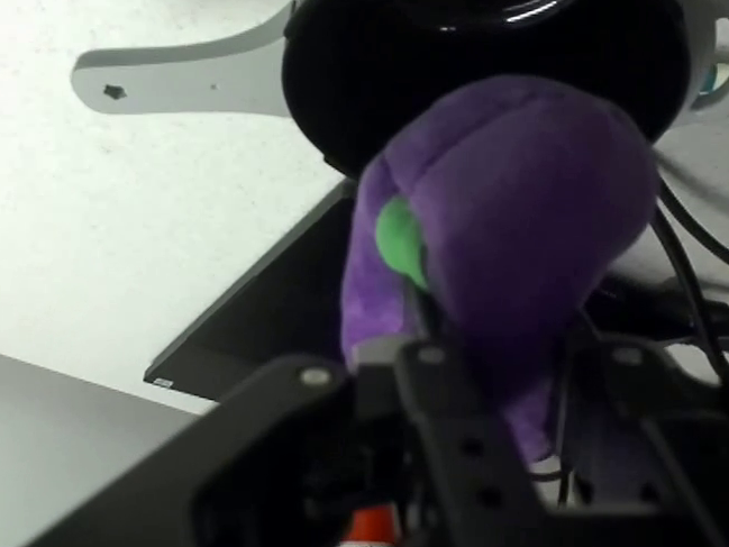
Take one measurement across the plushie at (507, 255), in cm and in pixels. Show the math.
Physical size: about 5.1 cm
Edges: (358, 191), (591, 292)
Size in pixels = sqrt((591 - 358)^2 + (292 - 191)^2) = 254 px
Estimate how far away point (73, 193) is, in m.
0.463
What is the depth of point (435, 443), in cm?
9.8
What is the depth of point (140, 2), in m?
0.328
